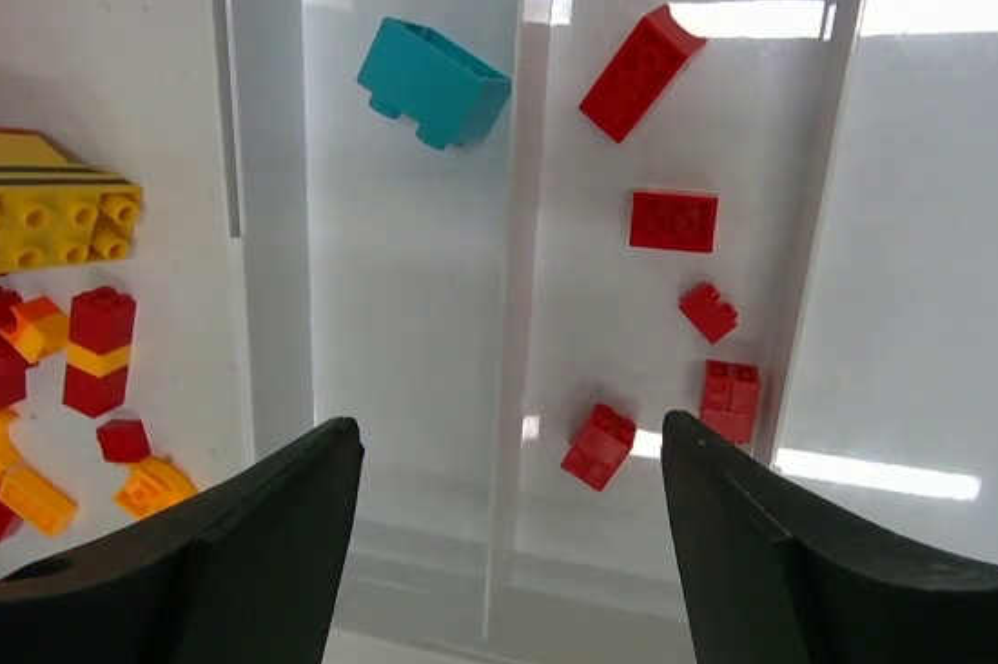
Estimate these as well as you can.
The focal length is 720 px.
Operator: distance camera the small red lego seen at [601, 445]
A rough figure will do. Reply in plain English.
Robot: Close to 23 centimeters.
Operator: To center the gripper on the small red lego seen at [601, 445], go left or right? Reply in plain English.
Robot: Should be right.
